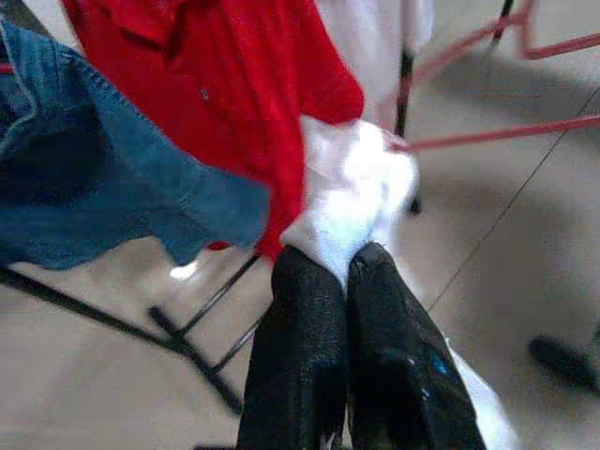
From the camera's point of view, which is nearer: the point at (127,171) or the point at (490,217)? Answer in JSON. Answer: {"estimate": "point at (127,171)"}
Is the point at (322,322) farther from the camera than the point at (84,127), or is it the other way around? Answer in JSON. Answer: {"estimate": "point at (84,127)"}
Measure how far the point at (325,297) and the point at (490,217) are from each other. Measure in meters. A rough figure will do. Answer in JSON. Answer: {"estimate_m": 0.95}
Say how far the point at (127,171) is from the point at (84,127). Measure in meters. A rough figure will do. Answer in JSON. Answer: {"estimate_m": 0.07}
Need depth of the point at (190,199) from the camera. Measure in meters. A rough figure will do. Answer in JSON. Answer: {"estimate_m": 0.45}
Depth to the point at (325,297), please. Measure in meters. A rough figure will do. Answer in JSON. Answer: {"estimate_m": 0.07}
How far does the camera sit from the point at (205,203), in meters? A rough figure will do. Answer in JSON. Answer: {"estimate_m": 0.46}
